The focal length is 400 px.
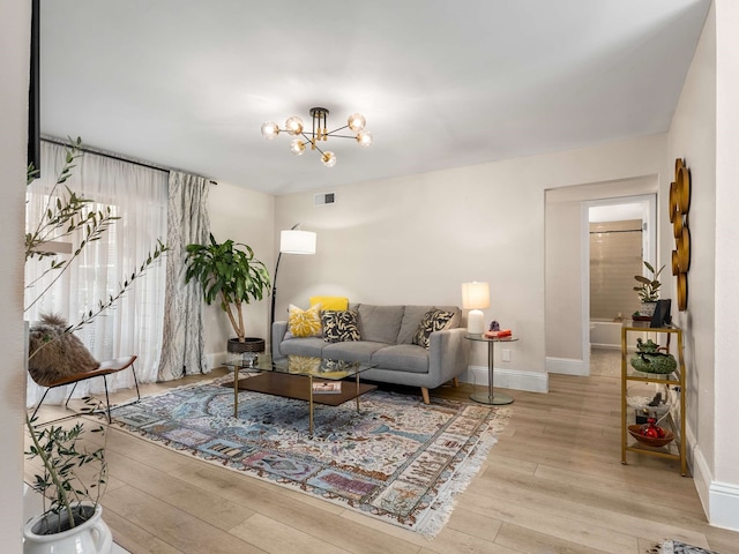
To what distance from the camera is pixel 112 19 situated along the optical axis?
2125mm

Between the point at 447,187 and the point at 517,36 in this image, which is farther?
the point at 447,187

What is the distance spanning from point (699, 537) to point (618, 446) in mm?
1006

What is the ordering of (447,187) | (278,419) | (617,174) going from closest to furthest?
(278,419) < (617,174) < (447,187)

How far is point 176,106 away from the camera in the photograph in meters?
3.14

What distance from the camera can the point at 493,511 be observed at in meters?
2.01

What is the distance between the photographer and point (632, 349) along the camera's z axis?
6.28 metres

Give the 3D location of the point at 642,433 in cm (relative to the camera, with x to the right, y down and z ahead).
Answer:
(174, 99, 257)

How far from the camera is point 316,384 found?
332cm

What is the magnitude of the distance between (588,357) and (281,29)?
4881 millimetres

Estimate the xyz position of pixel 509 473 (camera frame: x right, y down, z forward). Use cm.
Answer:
(83, 117, 240)

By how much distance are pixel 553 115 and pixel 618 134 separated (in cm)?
89

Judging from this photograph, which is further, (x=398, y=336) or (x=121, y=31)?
(x=398, y=336)

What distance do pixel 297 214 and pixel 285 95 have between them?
3.10 m

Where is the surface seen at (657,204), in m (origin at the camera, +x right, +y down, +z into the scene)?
(3.07, -0.77, 4.32)

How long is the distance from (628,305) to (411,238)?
16.7ft

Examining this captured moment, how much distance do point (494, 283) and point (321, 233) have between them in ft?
8.25

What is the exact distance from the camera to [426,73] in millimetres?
2633

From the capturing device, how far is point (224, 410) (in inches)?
138

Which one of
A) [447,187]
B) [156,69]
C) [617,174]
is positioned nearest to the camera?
[156,69]

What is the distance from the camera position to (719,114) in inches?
77.1

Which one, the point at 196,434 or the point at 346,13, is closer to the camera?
the point at 346,13

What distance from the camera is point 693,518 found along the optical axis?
195cm
